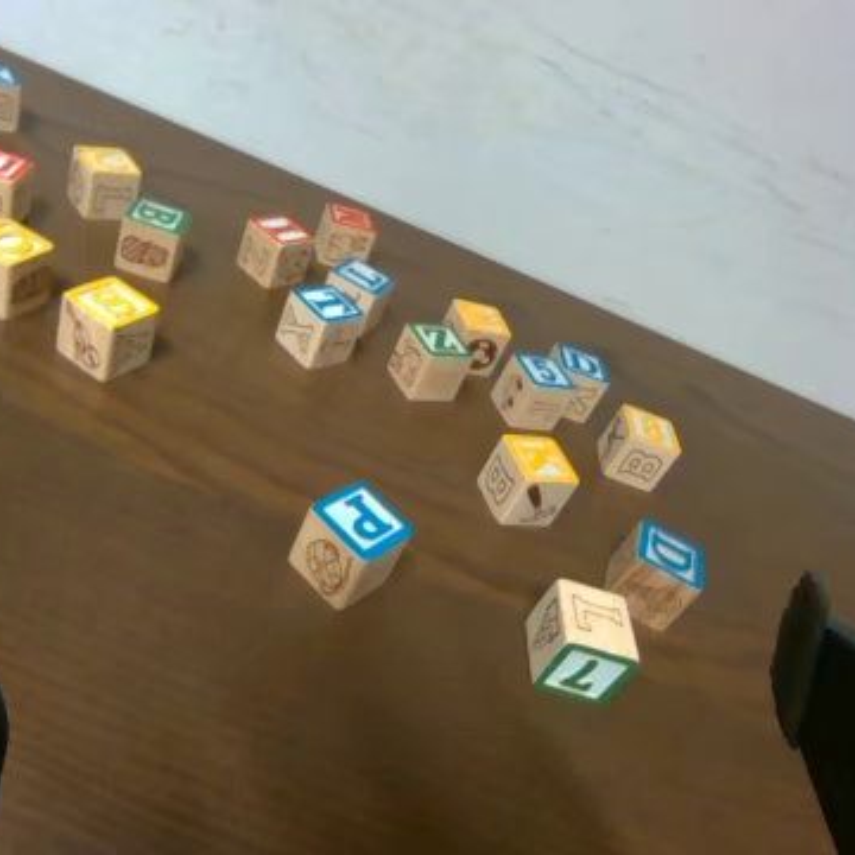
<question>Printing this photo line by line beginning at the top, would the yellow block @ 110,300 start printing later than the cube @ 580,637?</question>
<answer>No.</answer>
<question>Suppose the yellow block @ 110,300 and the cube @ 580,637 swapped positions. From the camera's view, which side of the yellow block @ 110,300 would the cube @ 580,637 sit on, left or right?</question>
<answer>Left.</answer>
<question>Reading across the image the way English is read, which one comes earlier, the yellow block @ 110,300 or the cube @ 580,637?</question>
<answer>The yellow block.</answer>
